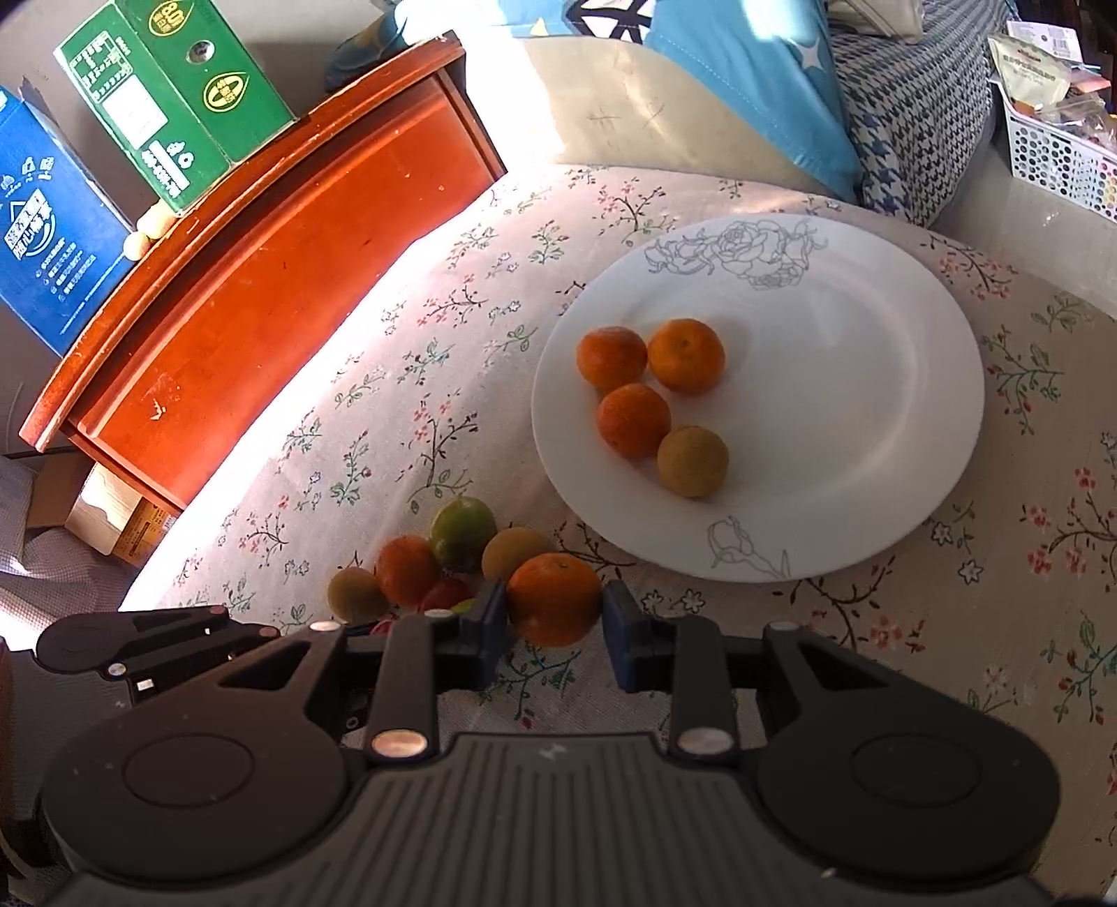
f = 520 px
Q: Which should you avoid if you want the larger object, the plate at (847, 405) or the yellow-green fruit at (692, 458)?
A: the yellow-green fruit
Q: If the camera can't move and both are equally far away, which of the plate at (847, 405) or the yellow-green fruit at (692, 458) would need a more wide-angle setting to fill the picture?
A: the plate
